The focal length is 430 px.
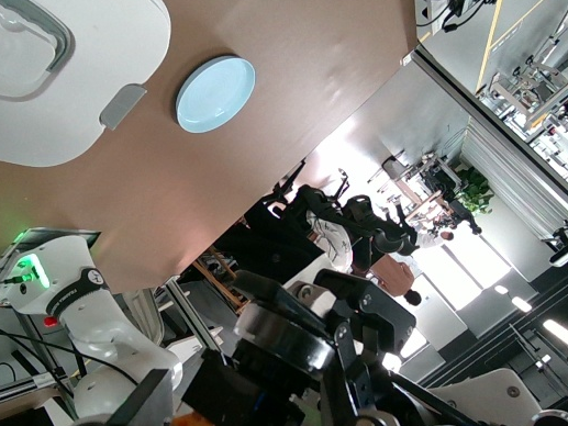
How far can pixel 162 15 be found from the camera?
1.440 feet

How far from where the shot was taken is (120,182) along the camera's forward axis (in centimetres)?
89.6

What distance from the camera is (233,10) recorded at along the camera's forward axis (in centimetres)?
72.4

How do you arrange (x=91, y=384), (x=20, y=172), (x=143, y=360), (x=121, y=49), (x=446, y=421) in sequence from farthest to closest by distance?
(x=143, y=360)
(x=91, y=384)
(x=20, y=172)
(x=121, y=49)
(x=446, y=421)

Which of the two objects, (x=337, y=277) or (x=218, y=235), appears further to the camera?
(x=218, y=235)

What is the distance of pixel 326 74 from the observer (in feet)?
3.68

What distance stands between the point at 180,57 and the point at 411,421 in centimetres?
66.7

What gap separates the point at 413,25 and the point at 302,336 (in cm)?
127.1

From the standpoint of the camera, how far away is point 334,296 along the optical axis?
0.24 meters

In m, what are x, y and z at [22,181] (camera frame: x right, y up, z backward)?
(-0.443, 0.053, -0.706)

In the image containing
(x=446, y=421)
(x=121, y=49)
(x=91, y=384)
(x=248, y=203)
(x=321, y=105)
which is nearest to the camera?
(x=446, y=421)

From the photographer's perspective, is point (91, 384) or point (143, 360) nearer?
point (91, 384)

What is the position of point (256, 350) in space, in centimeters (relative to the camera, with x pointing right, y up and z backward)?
(-1.0, -5.1, -15.7)

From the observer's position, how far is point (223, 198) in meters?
1.31

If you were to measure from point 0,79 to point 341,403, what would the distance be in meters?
0.41

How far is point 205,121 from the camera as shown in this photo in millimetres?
904

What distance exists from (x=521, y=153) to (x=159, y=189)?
1021 mm

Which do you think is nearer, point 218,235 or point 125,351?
point 125,351

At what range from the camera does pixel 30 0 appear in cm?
34.4

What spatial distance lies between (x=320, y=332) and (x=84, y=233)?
0.91 metres

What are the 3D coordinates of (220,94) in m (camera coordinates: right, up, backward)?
(-0.130, 0.240, -0.871)

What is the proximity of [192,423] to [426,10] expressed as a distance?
1.33 meters

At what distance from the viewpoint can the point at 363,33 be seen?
3.529ft
